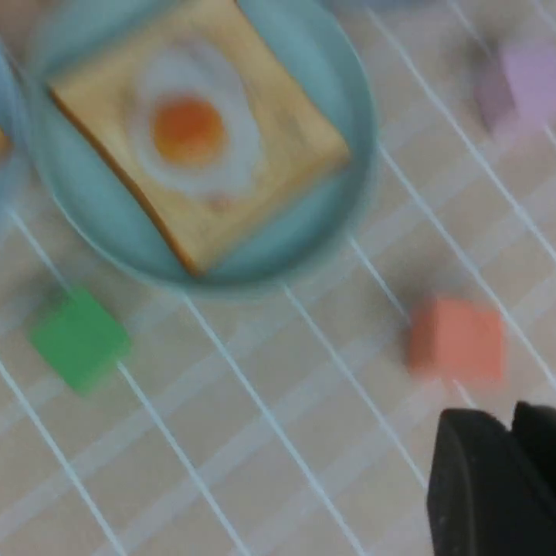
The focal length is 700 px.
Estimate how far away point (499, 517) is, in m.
0.088
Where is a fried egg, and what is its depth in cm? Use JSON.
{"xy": [193, 124], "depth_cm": 36.8}
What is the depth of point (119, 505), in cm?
34.2
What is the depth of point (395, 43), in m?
0.417
